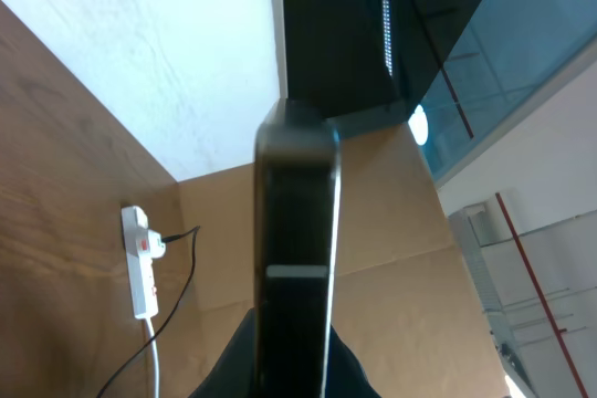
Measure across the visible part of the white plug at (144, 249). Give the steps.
True size ≈ 20.2 cm
Edges: (139, 208), (154, 315)
Size in the image = √((154 − 139)² + (315 − 208)²) = 108 px
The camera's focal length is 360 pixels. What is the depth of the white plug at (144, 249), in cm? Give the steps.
Distance from the camera = focal length × true size ÷ size in the image = 360 × 20.2 ÷ 108 = 67.3 cm
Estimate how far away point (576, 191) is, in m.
2.450
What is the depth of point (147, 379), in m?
0.617
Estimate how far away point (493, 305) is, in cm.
317.5
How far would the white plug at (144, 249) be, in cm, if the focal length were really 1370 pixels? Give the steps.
Distance from the camera = focal length × true size ÷ size in the image = 1370 × 20.2 ÷ 108 = 256.2 cm
